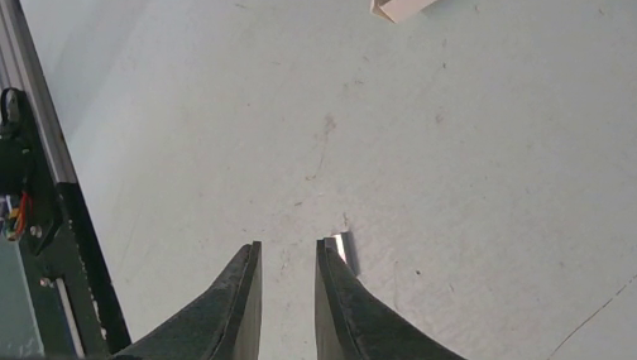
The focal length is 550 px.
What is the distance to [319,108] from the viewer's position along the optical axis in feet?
1.071

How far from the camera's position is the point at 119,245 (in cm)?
47.1

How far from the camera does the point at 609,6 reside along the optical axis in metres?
0.227

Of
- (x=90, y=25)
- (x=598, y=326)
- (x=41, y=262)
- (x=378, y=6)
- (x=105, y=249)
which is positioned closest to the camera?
(x=598, y=326)

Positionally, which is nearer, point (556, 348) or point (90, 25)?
point (556, 348)

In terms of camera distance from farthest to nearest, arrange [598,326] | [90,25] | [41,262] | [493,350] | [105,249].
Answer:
1. [41,262]
2. [90,25]
3. [105,249]
4. [493,350]
5. [598,326]

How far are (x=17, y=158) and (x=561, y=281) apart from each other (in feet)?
1.797

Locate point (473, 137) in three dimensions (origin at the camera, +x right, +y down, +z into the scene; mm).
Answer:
(73, -20, 262)

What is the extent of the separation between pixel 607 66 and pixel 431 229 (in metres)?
0.104

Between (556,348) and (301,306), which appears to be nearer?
(556,348)

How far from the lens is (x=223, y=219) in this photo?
378 mm

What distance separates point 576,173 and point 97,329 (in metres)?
0.422

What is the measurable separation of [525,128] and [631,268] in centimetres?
7.2

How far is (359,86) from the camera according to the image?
1.009 ft

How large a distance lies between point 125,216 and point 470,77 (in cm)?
32.3

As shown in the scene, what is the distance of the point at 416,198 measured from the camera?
0.916ft

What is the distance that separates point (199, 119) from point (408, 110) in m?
0.181

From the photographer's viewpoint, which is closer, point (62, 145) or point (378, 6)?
point (378, 6)

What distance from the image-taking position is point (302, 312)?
0.324 metres

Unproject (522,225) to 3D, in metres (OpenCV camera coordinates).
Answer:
(0.089, 0.020, 0.243)

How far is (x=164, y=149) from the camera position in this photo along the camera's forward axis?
0.431 metres

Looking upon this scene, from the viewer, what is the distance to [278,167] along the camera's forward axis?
0.346 meters

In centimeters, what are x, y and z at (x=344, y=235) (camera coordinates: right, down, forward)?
(1.4, 3.1, 30.6)
